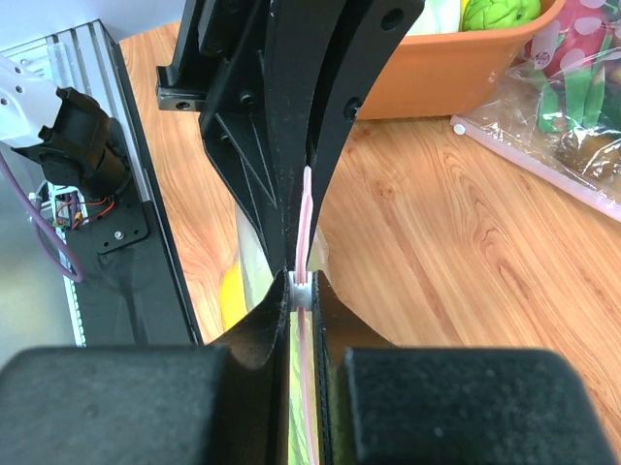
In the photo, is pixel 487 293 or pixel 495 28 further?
pixel 487 293

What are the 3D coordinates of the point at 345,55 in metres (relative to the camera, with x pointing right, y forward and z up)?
(0.013, 0.119, 0.056)

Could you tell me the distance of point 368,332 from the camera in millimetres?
86

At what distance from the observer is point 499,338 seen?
0.414 metres

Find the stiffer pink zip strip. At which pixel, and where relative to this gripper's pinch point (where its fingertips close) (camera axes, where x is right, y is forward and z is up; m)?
(305,208), offset (0.001, -0.002, 0.029)

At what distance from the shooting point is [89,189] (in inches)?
18.08

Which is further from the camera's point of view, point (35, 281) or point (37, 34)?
point (37, 34)

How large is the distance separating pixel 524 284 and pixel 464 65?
25.5 centimetres

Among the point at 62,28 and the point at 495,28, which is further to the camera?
the point at 62,28

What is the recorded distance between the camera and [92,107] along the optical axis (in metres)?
0.404

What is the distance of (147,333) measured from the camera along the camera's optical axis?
43.6 centimetres

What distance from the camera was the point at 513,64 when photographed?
1.532ft

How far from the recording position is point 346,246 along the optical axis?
1.516 ft

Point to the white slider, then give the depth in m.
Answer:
[302, 294], 0.142 m

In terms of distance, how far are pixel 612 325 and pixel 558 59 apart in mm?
316

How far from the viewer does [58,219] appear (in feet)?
1.598

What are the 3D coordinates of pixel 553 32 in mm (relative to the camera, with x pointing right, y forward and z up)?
(295, 442, 237)

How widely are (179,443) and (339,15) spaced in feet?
0.365

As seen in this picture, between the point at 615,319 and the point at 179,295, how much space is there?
1.636 feet
